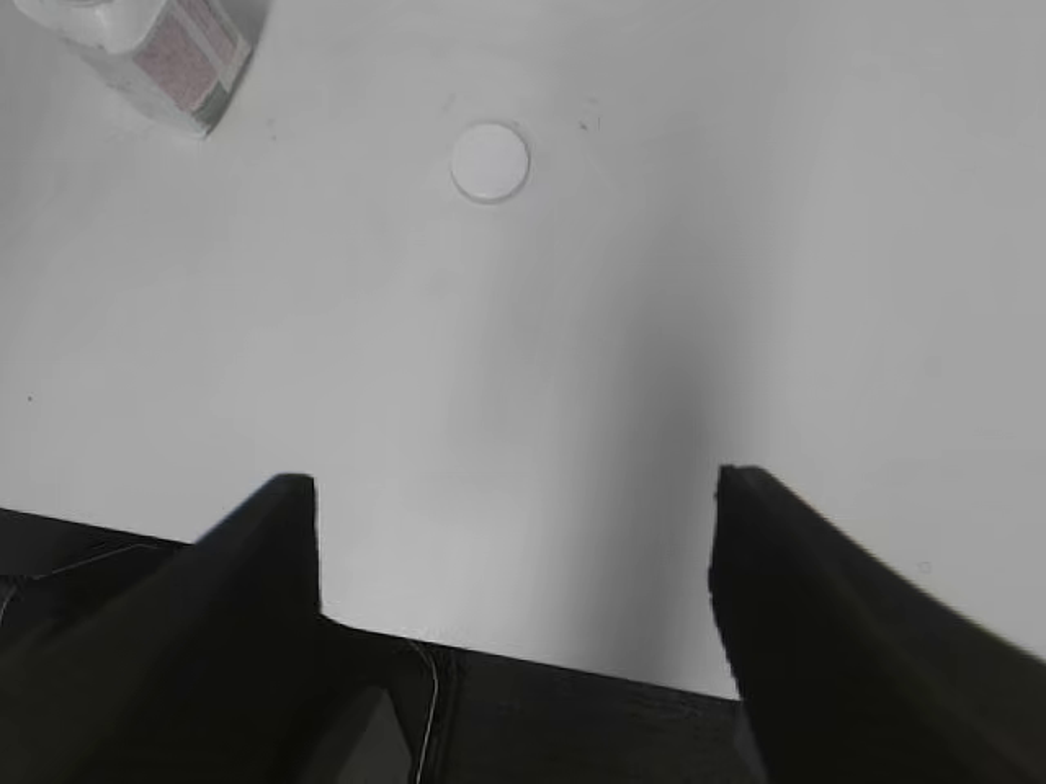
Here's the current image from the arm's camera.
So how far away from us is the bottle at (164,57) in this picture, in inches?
The bottle at (164,57) sits about 13.2 inches away.
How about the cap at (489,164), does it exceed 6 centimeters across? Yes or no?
no
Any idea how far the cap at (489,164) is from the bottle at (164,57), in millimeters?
My estimate is 150 millimeters.
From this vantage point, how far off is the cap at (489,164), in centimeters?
Around 40.3 centimeters.
